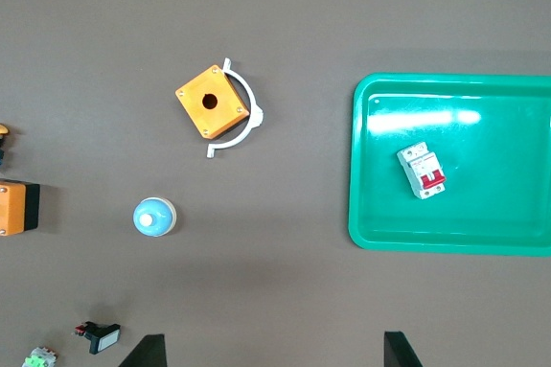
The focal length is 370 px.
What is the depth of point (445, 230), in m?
0.59
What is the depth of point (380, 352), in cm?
61.7
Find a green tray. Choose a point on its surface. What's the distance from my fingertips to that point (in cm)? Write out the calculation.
Where the fingertips would meet: at (274, 339), depth ≈ 16.4 cm
Green tray: at (502, 133), depth ≈ 56.2 cm
Ahead = object depth - fingertip depth = 56.2 - 16.4 = 39.8 cm
Right of the fingertips ≈ 32.1 cm
Down from the fingertips ≈ -16.8 cm
Total distance = √(ahead² + right² + down²) = √(39.8² + 32.1² + (-16.8)²) = 53.8 cm
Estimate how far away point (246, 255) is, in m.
0.61
